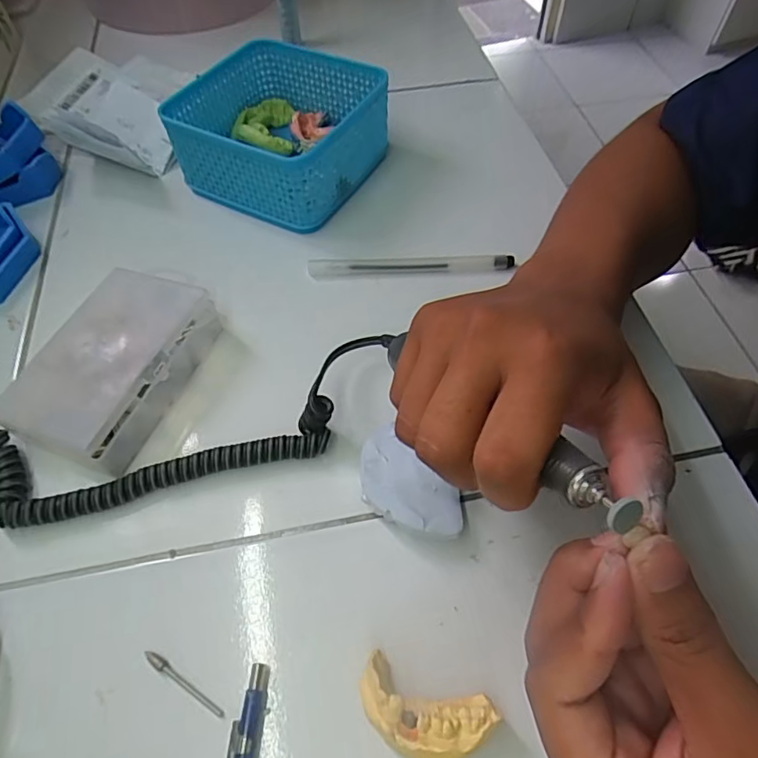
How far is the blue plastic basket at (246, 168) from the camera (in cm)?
41.2
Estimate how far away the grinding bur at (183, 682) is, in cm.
23.6
